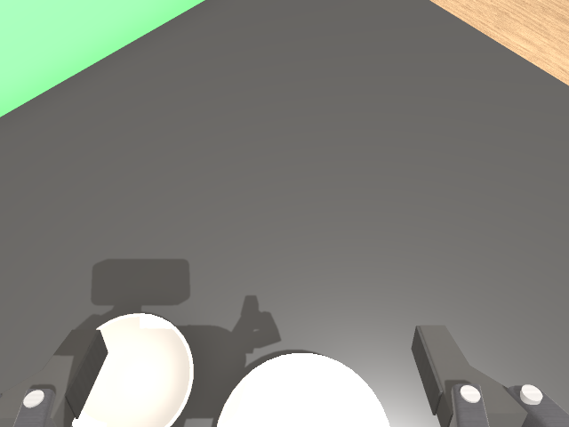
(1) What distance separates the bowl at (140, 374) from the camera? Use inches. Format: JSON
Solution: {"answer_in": 14.5}
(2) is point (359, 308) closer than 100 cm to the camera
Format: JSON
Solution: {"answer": true}
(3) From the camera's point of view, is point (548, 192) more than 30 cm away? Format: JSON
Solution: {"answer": true}
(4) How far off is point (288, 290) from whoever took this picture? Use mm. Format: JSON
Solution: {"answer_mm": 410}
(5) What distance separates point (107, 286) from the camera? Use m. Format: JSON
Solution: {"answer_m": 0.407}
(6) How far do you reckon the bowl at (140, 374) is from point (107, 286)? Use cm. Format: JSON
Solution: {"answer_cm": 9.5}
